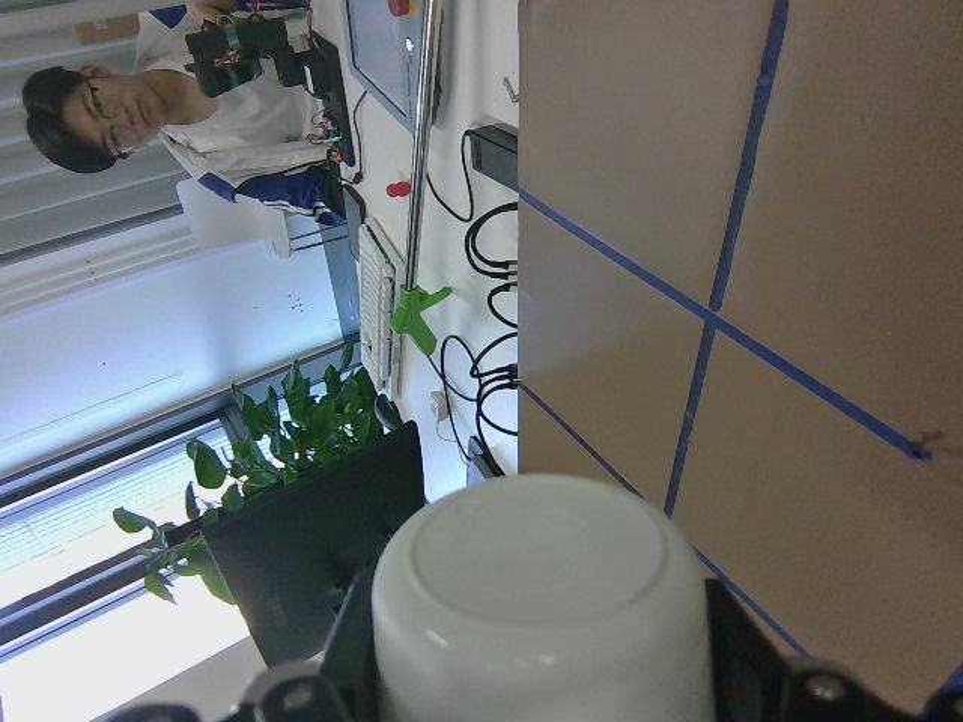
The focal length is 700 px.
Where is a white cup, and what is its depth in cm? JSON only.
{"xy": [539, 597], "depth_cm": 11.8}
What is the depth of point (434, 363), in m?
1.230
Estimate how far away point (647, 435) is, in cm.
62.9
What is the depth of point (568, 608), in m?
0.116
